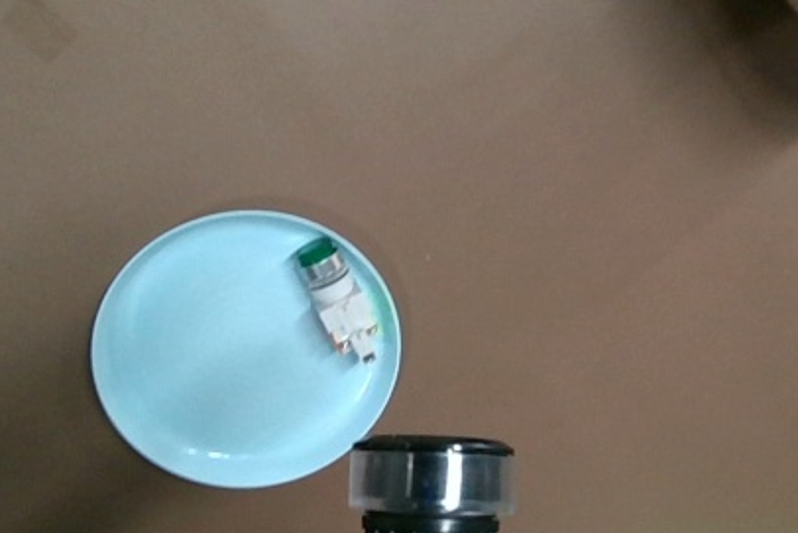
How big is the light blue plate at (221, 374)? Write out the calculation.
Physical size ≈ 18.4 cm
Edge pixels: (91, 349), (399, 349)
Size in the image = 399 - 91 = 308 px
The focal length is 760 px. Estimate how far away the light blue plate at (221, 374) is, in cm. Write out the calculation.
Depth = focal length * physical size / size in the image = 760 * 18.4 / 308 = 45.4 cm
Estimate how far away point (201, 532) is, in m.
0.516
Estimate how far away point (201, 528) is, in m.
0.515
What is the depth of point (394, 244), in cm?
48.8
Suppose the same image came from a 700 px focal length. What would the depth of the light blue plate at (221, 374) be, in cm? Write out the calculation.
Depth = focal length * physical size / size in the image = 700 * 18.4 / 308 = 41.8 cm
